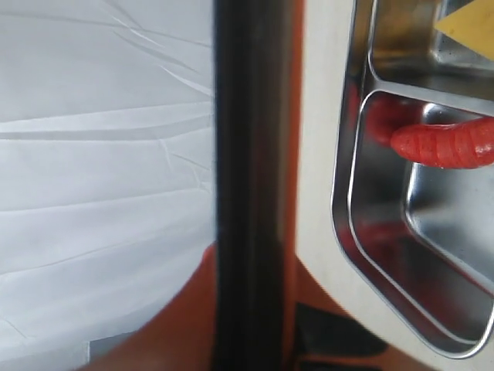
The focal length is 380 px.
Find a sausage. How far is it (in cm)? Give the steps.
Pixel: (464, 144)
Opposite edges: (442, 125), (442, 167)
Size in the image = 167 - 125 = 42 px
Real size ≈ 2.6 cm
Distance from the camera = focal length · real size / size in the image = 380 · 2.6 / 42 = 23.5 cm
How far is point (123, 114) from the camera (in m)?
0.591
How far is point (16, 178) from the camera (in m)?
0.583
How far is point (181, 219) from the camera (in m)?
0.688
